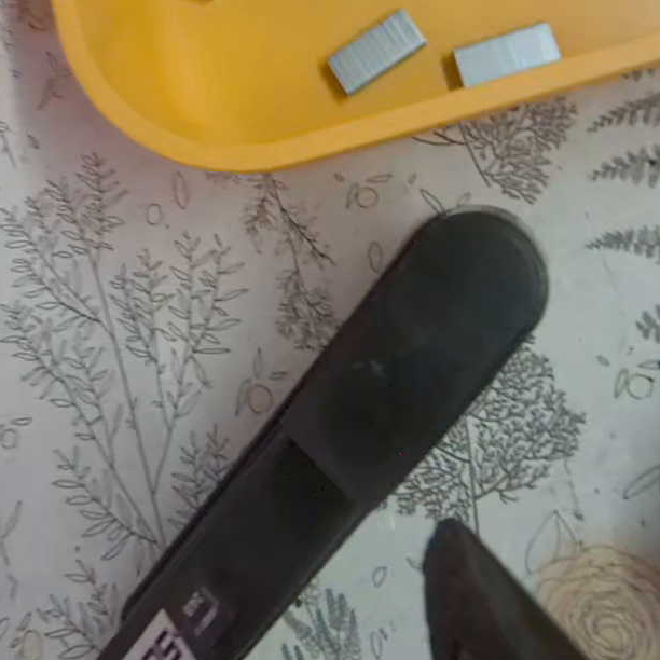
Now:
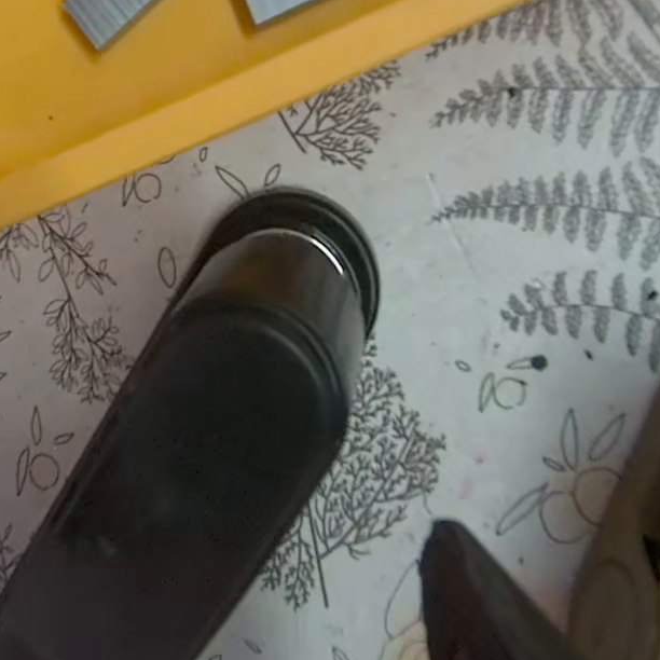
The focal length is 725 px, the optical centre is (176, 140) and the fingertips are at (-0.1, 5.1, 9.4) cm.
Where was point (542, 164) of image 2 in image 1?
out of view
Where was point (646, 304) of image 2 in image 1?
out of view
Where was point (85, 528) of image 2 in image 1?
[358, 353]
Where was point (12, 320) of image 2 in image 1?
[250, 281]
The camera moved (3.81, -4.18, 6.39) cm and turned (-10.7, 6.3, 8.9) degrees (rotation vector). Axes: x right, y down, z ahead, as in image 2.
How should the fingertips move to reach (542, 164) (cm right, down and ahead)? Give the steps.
Match in image 1: out of view, so can't triangulate
Depth ≈ 14.2 cm
Right of the camera = (x − centre x) × depth / focal length = (542 − 176) × 14.2 / 725 = 7.2 cm
Down from the camera = (y − centre y) × depth / focal length = (164 − 140) × 14.2 / 725 = 0.5 cm
Offset = (right, down, depth) − fingertips = (7.2, 0.5, 14.2) − (-0.1, 5.1, 9.4) = (7.3, -4.6, 4.8) cm
Between the fingers? no
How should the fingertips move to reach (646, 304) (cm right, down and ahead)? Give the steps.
Match in image 1: out of view, so can't triangulate
Depth ≈ 13.9 cm
Right of the camera ≈ 9.1 cm
Down from the camera ≈ 2.9 cm
Offset = (right, down, depth) − fingertips = (9.1, 2.9, 13.9) − (-0.1, 5.1, 9.4) = (9.2, -2.2, 4.5) cm
Between the fingers? no
